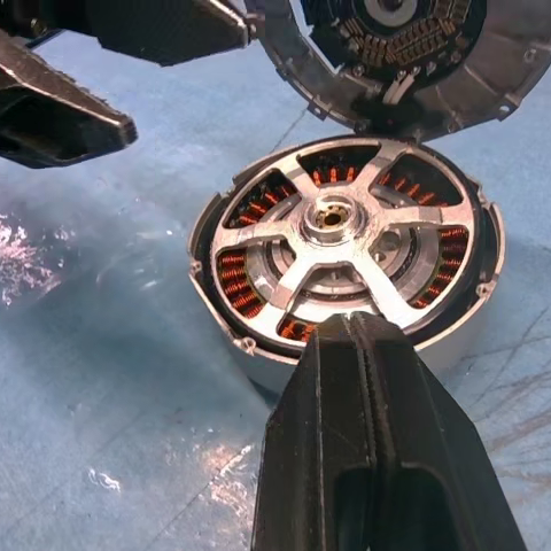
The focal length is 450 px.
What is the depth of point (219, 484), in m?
0.131
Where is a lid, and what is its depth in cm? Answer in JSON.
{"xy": [425, 69], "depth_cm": 13.3}
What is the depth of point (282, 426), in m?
0.070
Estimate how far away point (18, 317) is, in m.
0.173
